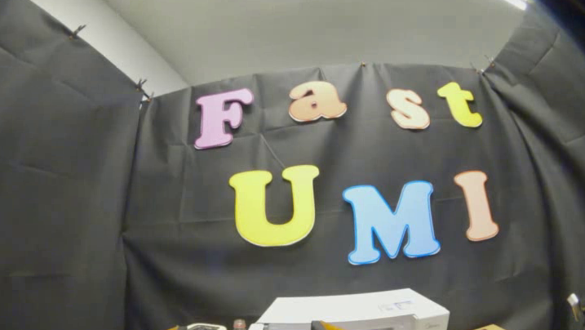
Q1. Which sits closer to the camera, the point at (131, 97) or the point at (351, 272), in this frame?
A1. point at (351, 272)

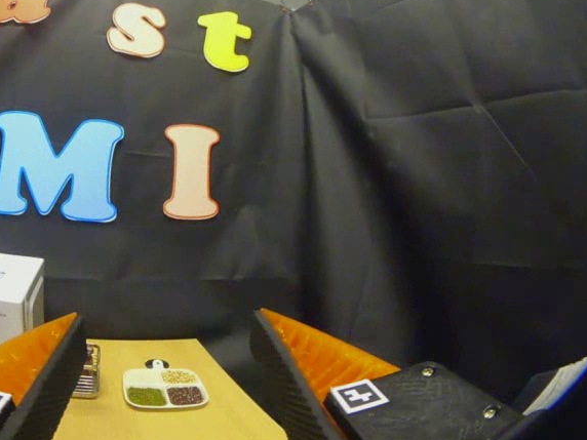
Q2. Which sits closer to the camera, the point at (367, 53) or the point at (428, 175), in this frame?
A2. point at (428, 175)

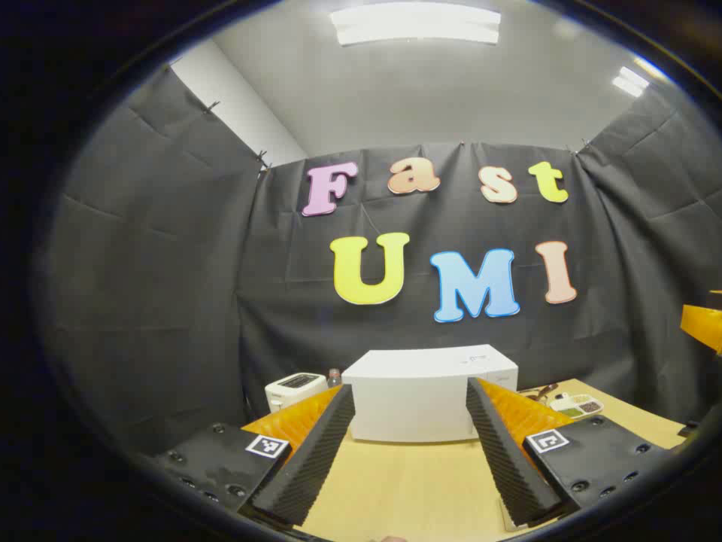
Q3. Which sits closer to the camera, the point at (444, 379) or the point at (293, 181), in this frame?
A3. point at (444, 379)

